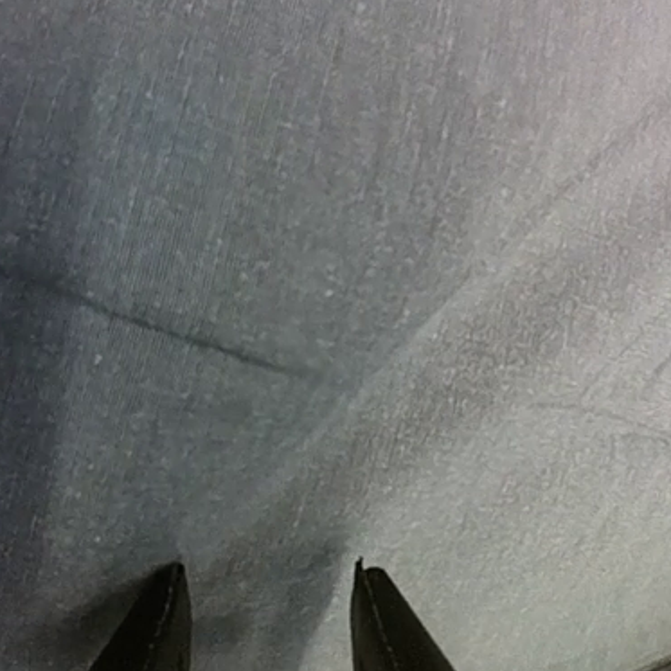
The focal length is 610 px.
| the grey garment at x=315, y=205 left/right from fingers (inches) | right: 0.3 |
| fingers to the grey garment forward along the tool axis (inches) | 1.0 |
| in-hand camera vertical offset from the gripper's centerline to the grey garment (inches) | up: 2.3 |
